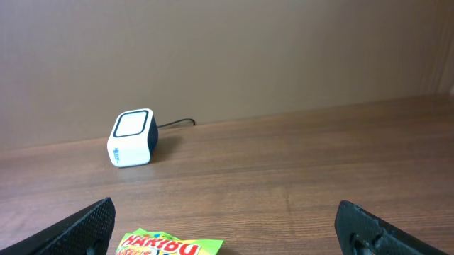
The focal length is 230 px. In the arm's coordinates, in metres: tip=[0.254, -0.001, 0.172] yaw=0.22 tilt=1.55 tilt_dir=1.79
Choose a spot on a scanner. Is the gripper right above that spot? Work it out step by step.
Scanner: pixel (133, 137)
Spot straight below the gripper: below the picture
Gap right in the picture ≈ -0.216 m
Gap up in the picture ≈ 0.357 m
Picture right, in the arm's axes = (cos(yaw), sin(yaw)) = (cos(0.22), sin(0.22)) = (0.976, 0.218)
Picture up, in the arm's axes = (-sin(yaw), cos(yaw)) = (-0.218, 0.976)
Move = gap right × picture right + gap up × picture up = -0.216 × (0.976, 0.218) + 0.357 × (-0.218, 0.976) = (-0.289, 0.301) m
Goal = tip + move = (0.254, -0.001) + (-0.289, 0.301) = (-0.035, 0.300) m
Length of the move = √((-0.289)² + 0.301²) = 0.417 m
Lined up (within 0.02 m)? 0.417 ≥ 0.02, so no
